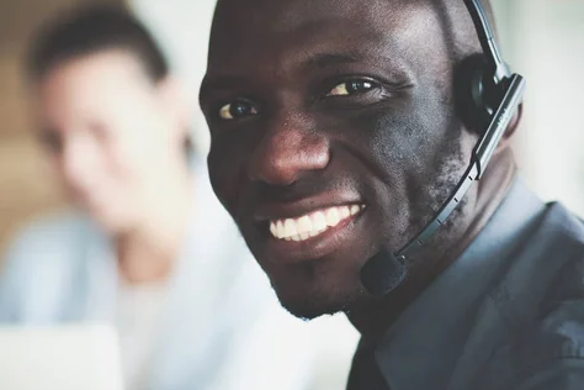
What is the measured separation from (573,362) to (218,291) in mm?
1099

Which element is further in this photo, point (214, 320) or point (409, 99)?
point (214, 320)

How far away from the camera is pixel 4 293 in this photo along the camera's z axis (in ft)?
5.33

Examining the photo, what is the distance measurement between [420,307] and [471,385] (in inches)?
3.6

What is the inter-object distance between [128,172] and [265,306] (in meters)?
0.46

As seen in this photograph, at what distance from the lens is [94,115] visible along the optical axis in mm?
1601

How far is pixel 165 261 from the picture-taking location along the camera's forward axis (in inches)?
64.6

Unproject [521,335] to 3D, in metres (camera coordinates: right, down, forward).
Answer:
(0.14, 0.09, 0.47)

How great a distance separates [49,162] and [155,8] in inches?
20.0

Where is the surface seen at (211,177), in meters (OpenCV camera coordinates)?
(-0.06, -0.01, 0.57)

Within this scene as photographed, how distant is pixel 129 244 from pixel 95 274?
114mm

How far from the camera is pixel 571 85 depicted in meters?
1.84

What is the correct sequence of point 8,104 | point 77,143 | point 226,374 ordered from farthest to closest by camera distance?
point 8,104
point 77,143
point 226,374

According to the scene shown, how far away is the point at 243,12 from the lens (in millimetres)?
532

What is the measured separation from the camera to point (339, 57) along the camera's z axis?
0.50 meters

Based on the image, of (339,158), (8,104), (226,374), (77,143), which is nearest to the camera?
(339,158)

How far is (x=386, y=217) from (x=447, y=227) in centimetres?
6

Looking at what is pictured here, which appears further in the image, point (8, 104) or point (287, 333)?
point (8, 104)

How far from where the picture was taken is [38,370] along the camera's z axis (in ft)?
2.02

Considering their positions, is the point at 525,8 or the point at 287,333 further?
the point at 525,8

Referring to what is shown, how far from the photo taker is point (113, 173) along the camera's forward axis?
5.32 feet

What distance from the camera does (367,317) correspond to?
1.87ft

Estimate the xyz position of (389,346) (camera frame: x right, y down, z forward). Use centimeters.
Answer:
(7, 12, 56)
